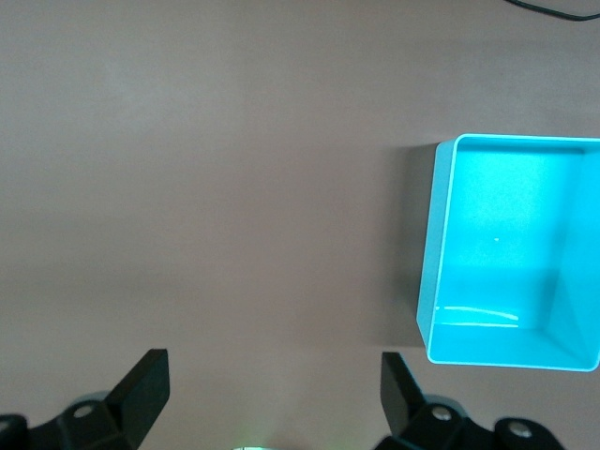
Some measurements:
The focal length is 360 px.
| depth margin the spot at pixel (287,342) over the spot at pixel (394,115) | 94 mm |
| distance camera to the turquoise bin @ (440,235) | 475 mm |
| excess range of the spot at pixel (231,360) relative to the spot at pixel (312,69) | 118 mm |
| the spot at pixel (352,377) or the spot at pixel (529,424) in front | The spot at pixel (529,424) |
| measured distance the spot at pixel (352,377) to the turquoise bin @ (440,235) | 317 mm |
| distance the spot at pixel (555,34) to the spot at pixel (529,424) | 591 mm |
